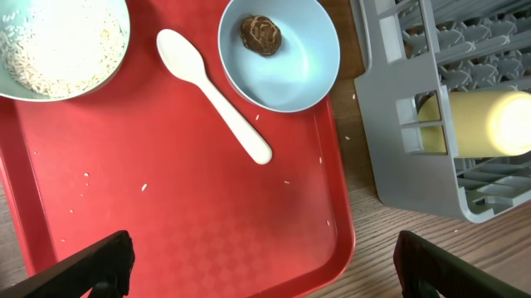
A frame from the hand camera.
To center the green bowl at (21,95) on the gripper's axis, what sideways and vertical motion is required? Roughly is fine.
Left 18 cm and up 2 cm
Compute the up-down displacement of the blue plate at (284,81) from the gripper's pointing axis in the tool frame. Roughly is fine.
Up 1 cm
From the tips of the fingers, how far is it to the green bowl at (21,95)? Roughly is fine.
22 cm
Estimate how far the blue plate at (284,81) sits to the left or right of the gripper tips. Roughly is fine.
Right 2 cm
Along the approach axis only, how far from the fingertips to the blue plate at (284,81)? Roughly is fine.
22 cm
